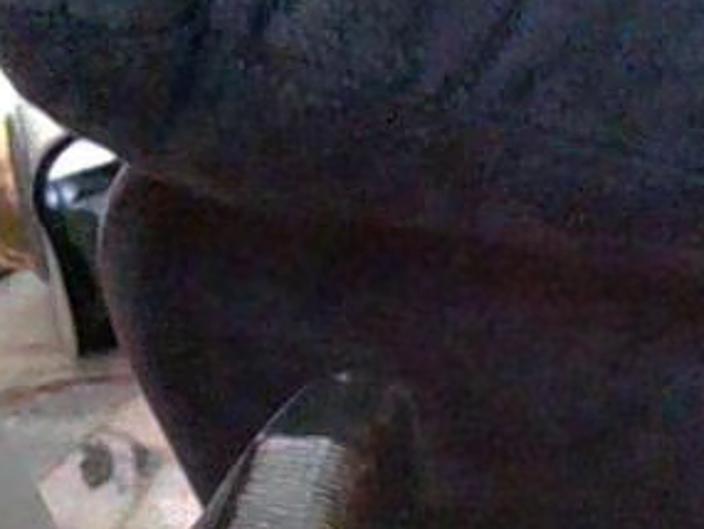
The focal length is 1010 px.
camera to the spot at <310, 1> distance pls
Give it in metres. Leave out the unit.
0.187
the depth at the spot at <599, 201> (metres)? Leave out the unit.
0.194
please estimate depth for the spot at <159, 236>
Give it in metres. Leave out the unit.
0.264
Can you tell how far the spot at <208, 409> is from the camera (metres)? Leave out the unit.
0.305
